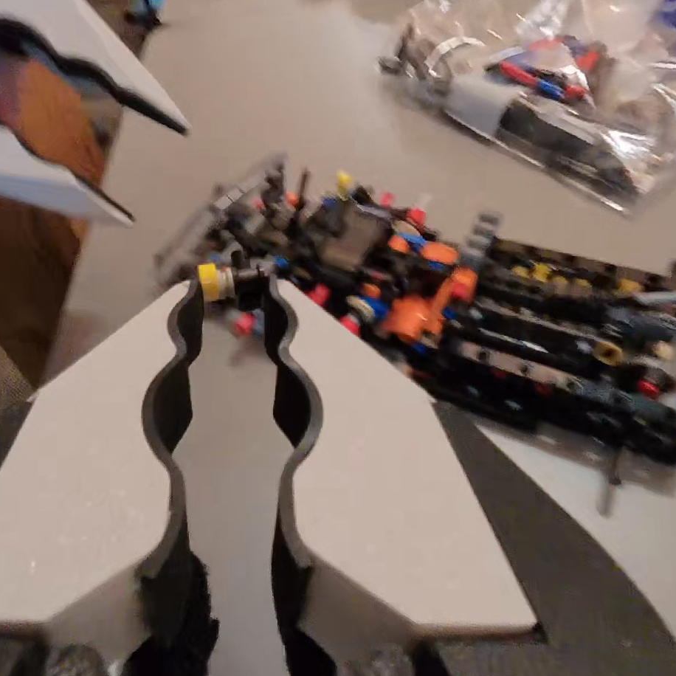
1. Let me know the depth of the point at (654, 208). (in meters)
It's about 0.342 m away.
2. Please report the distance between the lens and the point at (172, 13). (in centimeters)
57.0 cm.
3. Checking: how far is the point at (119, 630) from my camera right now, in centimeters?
6.5 cm from the camera.
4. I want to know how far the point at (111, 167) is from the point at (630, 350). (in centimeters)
My estimate is 33.5 cm.
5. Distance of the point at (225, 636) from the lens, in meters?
0.206 m or so.
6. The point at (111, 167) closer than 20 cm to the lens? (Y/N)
N.
